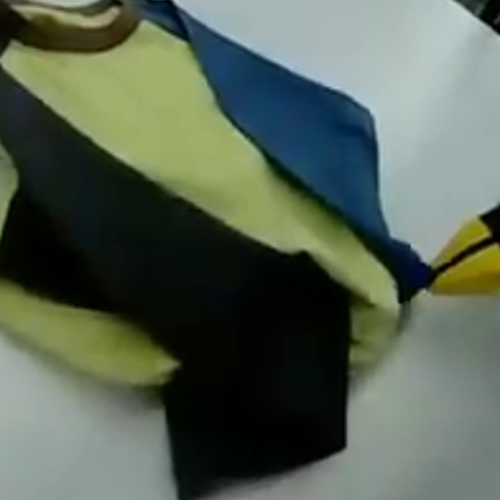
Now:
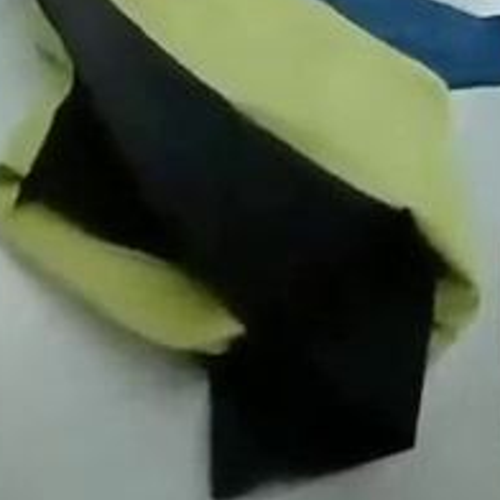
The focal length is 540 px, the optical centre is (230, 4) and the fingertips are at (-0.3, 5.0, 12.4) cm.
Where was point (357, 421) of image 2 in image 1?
[298, 429]
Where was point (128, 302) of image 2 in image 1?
[87, 351]
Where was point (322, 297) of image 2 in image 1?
[243, 331]
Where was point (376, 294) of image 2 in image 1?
[291, 324]
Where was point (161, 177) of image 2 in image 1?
[97, 249]
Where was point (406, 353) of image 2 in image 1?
[331, 369]
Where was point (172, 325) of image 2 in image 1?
[125, 365]
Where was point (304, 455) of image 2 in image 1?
[255, 461]
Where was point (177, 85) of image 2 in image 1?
[102, 168]
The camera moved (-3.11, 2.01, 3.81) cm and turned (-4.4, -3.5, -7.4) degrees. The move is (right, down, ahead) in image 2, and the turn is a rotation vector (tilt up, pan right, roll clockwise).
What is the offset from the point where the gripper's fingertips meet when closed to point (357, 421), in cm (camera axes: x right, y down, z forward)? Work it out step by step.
Match in image 1: (298, 429)
Lens distortion: too large to triangulate
Depth: about 14.1 cm
Right of the camera: about 4.4 cm
Down from the camera: about 14.4 cm
From the fingertips = (right, down, depth) - fingertips = (4.4, 14.4, 14.1) - (-0.3, 5.0, 12.4) = (4.7, 9.4, 1.7) cm
Between the fingers? no
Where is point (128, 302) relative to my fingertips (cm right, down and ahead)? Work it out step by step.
Match in image 1: (87, 351)
Lens distortion: too large to triangulate
Depth: about 16.2 cm
Right of the camera: about -3.5 cm
Down from the camera: about 10.2 cm
From the fingertips = (right, down, depth) - fingertips = (-3.5, 10.2, 16.2) - (-0.3, 5.0, 12.4) = (-3.2, 5.2, 3.8) cm
Between the fingers? no
